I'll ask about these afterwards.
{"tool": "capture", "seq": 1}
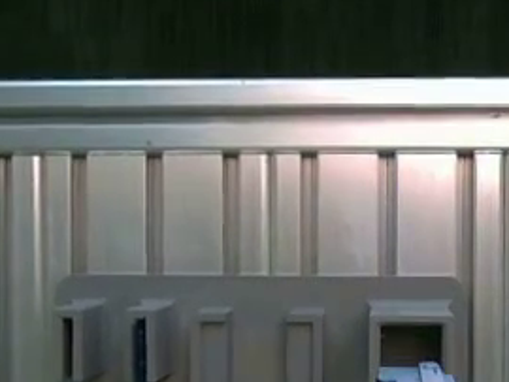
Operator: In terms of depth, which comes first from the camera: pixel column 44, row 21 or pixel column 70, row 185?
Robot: pixel column 70, row 185
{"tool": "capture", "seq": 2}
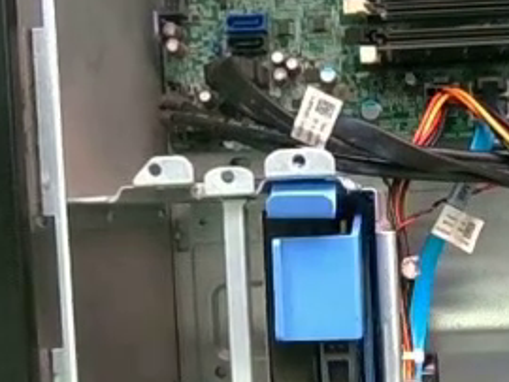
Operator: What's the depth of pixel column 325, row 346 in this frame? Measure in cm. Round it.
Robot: 19 centimeters
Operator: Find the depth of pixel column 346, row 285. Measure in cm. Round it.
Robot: 19 centimeters
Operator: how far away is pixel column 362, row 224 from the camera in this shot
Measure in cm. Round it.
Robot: 20 centimeters
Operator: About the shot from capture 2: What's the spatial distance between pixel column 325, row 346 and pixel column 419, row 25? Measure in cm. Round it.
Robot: 18 centimeters
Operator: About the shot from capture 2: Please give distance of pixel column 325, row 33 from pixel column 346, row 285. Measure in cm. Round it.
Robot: 17 centimeters
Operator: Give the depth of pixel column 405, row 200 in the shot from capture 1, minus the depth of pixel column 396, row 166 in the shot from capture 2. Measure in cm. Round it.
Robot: 11 centimeters
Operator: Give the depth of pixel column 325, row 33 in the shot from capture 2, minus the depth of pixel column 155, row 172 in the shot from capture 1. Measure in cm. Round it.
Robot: -7 centimeters
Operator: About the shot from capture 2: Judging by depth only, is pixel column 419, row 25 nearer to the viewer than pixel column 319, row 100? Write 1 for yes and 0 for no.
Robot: 0
